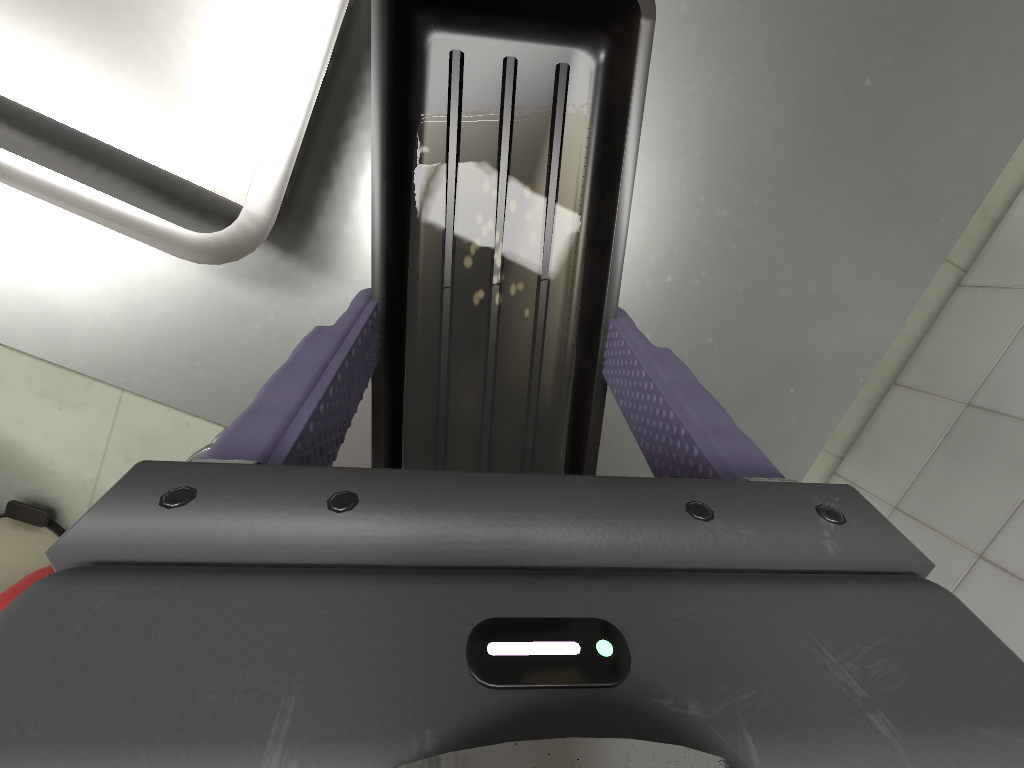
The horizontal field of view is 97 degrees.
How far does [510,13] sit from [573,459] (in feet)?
0.624

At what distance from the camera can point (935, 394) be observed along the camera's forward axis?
118.5 cm

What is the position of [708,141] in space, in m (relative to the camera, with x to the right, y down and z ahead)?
(0.125, -0.155, 0.289)

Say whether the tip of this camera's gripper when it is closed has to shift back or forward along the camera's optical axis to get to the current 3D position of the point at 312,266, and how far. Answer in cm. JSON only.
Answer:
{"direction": "forward", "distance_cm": 8.2}

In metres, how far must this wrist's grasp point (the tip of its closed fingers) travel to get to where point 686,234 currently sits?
0.173

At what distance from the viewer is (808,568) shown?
0.069 m

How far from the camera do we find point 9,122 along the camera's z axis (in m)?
0.246

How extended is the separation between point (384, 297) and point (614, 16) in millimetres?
141

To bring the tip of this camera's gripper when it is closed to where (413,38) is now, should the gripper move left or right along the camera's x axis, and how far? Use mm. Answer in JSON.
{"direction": "left", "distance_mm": 31}

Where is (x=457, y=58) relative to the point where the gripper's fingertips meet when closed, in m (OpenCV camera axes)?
(-0.014, -0.104, -0.023)

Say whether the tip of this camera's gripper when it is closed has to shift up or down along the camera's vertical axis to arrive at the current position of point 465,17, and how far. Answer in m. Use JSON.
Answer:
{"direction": "up", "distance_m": 0.118}

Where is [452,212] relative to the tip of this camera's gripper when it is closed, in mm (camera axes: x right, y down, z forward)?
(-18, -47, -9)

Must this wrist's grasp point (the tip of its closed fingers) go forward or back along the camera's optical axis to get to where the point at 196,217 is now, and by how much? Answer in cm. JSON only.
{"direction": "forward", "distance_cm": 3.7}

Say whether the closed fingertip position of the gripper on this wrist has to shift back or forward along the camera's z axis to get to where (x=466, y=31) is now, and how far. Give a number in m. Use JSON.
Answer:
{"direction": "back", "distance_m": 0.023}

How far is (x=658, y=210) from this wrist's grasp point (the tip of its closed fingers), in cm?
16.3

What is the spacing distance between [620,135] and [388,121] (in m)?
0.089

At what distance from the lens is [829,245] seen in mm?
312

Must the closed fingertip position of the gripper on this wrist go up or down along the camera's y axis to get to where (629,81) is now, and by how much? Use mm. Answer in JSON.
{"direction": "up", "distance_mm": 86}

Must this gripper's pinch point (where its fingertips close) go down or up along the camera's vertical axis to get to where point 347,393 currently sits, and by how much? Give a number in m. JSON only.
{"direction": "down", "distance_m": 0.031}

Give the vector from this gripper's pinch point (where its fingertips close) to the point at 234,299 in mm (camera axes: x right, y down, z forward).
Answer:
(-169, -26, 83)
